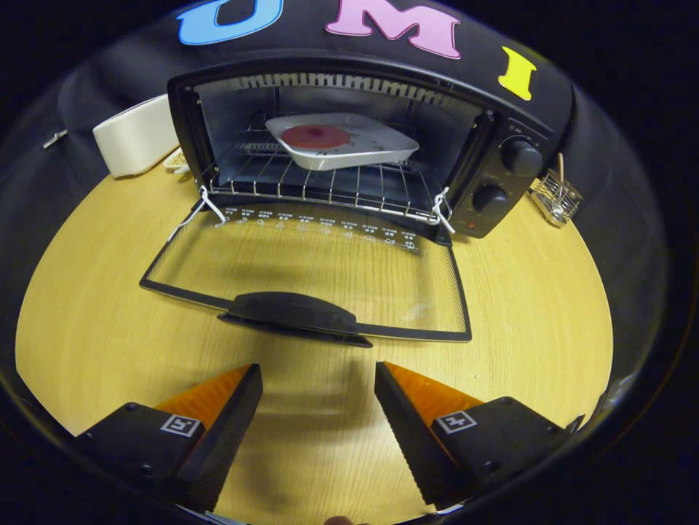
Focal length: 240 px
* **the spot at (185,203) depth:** 24 cm
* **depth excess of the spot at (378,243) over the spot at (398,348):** 7 cm
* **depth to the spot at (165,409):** 6 cm
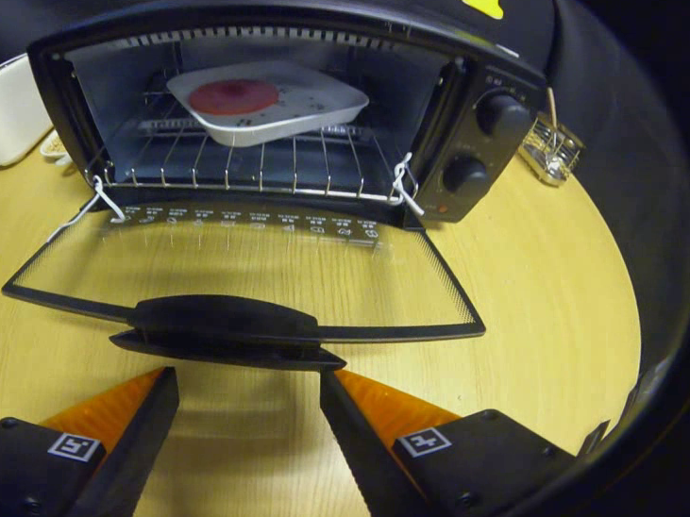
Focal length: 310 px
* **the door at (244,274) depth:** 21 cm
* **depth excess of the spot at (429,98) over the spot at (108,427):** 11 cm
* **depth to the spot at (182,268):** 20 cm
